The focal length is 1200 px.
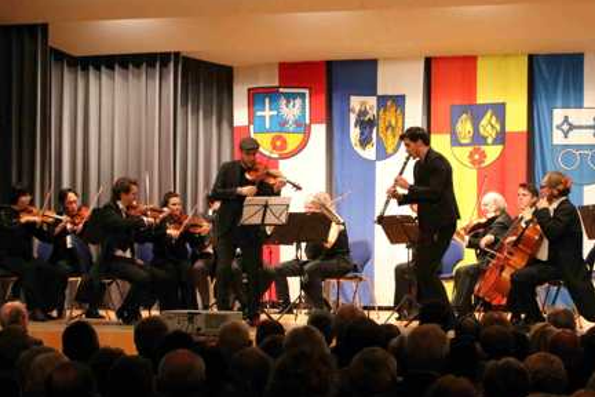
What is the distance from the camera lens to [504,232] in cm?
1084

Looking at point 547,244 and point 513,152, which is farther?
point 513,152

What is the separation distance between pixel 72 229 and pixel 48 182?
184cm

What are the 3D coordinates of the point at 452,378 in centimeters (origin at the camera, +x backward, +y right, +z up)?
(-332, 43, -50)

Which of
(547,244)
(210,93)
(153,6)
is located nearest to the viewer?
(547,244)

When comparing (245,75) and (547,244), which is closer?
(547,244)

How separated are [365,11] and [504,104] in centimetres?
235

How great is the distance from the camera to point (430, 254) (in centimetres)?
860

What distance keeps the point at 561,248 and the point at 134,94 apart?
19.5 ft

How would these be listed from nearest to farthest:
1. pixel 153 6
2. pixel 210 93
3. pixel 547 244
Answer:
pixel 547 244 → pixel 153 6 → pixel 210 93

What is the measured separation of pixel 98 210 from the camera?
10.2 metres

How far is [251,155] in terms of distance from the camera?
9.52 meters

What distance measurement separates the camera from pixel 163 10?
1111 cm

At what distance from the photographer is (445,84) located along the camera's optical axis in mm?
12999

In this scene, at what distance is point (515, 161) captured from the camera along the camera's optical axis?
1275 centimetres

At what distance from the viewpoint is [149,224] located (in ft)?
34.5

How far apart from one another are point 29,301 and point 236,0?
325 cm

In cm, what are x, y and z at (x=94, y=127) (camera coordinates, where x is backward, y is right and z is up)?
(-1333, -226, 79)

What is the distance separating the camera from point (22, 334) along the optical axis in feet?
17.0

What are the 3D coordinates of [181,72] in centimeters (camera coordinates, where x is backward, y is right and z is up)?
(-1314, -128, 138)

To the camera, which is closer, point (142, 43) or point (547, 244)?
point (547, 244)

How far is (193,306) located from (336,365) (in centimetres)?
610

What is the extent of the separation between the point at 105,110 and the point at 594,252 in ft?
18.7
